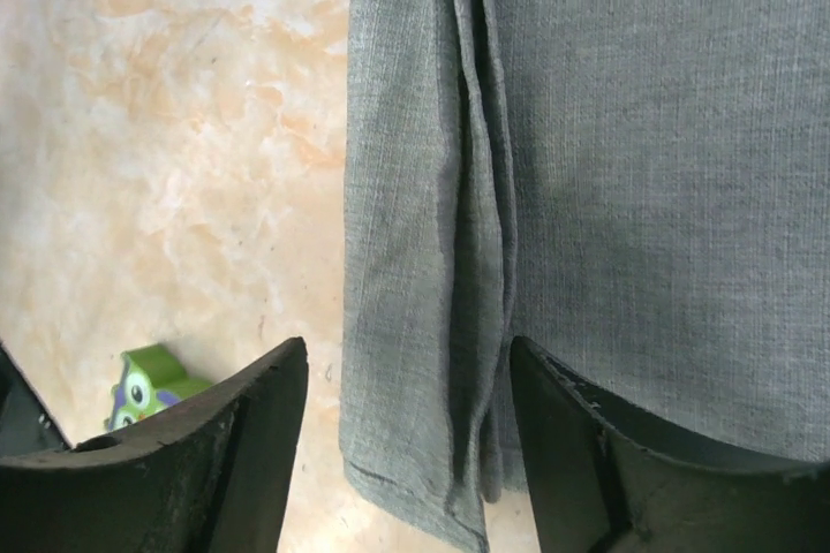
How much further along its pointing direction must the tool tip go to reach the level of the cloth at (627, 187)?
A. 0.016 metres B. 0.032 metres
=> B
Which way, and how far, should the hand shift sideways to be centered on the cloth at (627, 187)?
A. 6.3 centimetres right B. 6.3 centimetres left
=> A
